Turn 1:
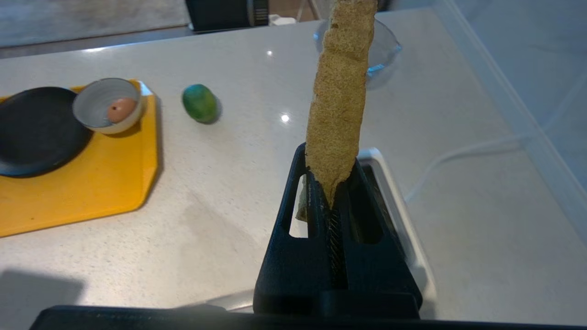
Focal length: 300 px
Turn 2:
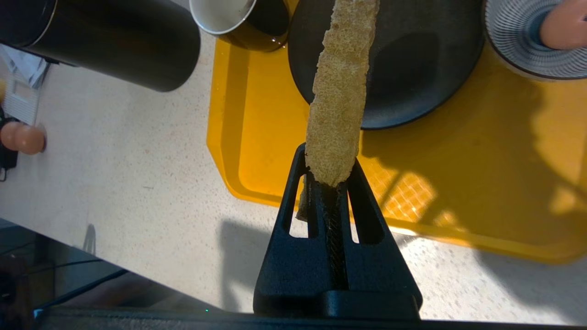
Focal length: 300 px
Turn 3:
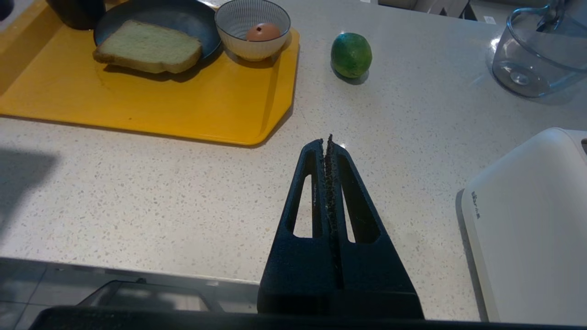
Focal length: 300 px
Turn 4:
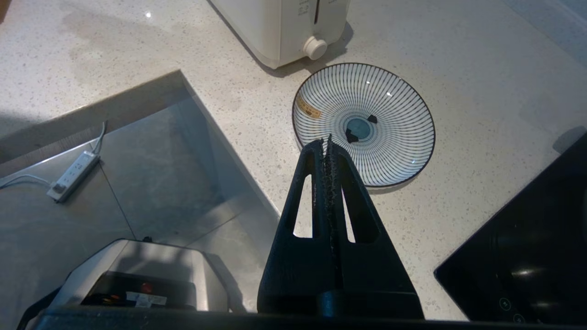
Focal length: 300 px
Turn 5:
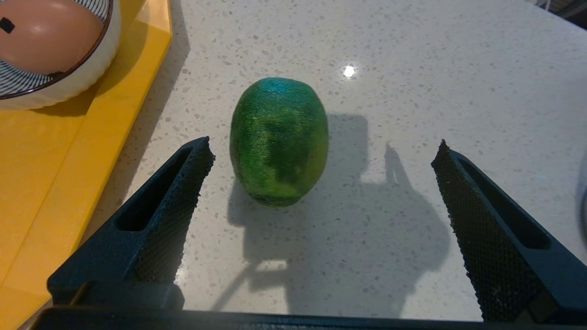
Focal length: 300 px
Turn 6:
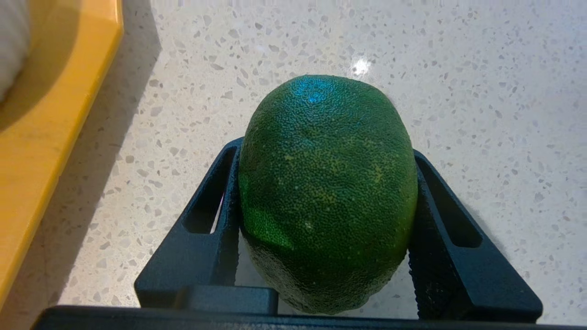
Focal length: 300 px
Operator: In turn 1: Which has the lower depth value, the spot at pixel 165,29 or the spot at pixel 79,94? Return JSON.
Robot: {"result": "spot at pixel 79,94"}
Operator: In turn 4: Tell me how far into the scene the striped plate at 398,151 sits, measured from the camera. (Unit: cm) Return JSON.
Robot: {"result_cm": 38.1}
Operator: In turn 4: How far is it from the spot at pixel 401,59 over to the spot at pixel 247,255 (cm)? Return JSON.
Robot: {"result_cm": 91.1}
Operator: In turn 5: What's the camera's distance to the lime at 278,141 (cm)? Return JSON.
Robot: {"result_cm": 16.9}
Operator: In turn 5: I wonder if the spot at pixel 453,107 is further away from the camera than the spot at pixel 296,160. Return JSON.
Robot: {"result": true}
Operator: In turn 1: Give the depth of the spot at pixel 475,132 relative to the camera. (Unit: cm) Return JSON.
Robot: {"result_cm": 63.5}
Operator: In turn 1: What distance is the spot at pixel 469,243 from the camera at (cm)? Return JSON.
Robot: {"result_cm": 52.8}
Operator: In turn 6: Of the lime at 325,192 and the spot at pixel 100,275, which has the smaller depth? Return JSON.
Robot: {"result": "lime at 325,192"}
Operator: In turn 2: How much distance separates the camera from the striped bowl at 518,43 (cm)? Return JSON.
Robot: {"result_cm": 24.8}
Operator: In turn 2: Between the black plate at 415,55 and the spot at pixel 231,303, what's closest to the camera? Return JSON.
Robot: {"result": "black plate at 415,55"}
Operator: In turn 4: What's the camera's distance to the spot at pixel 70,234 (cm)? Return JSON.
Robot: {"result_cm": 108.4}
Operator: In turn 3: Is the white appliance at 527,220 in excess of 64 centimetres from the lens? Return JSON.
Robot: {"result": false}
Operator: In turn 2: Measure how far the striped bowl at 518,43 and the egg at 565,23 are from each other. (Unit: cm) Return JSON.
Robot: {"result_cm": 3.0}
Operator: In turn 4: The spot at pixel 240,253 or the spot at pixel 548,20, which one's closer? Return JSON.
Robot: {"result": "spot at pixel 548,20"}
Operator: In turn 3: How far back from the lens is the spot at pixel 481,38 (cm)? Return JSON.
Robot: {"result_cm": 61.6}
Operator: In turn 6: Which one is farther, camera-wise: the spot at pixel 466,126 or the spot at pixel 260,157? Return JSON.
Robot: {"result": "spot at pixel 466,126"}
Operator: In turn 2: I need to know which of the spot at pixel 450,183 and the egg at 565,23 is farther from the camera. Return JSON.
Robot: {"result": "spot at pixel 450,183"}
